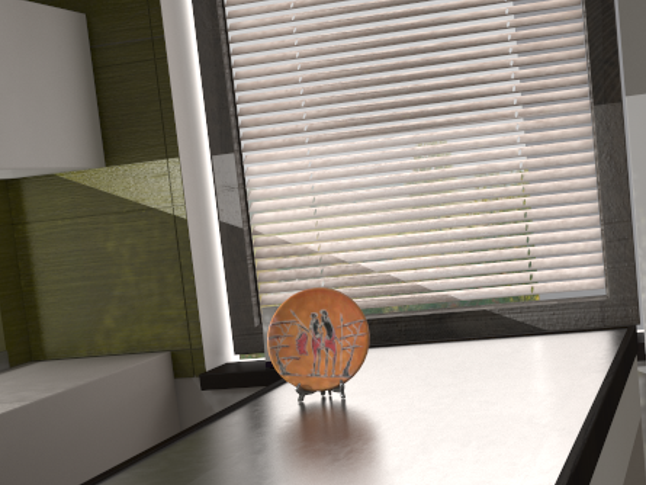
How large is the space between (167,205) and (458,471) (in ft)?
7.48

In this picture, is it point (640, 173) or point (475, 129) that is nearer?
point (640, 173)

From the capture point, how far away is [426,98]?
3.69 meters

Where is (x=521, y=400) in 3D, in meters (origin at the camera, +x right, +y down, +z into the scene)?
(0.31, 0.25, 2.00)

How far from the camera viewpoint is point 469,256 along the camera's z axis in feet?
12.1

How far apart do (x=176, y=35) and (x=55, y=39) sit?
379 millimetres

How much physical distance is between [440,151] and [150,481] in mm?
2131

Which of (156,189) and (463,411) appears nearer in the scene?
(463,411)

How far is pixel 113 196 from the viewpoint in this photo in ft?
12.3

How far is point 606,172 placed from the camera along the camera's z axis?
351 cm

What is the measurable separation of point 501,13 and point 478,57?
13 centimetres

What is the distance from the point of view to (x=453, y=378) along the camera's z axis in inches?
90.9

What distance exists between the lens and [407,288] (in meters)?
3.73

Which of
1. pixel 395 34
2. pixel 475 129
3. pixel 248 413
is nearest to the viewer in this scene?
pixel 248 413

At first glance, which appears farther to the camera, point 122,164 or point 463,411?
point 122,164

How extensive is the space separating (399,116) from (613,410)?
180cm

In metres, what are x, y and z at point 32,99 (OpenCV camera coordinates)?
(-0.75, -0.37, 3.38)

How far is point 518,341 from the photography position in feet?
8.92

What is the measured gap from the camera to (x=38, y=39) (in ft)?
11.3

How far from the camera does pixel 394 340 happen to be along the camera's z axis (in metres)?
3.71

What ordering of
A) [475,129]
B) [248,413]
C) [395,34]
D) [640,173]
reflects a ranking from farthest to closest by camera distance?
1. [395,34]
2. [475,129]
3. [640,173]
4. [248,413]

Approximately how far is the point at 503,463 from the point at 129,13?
8.05ft

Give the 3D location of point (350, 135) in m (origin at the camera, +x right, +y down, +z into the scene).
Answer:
(0.08, -0.30, 3.75)
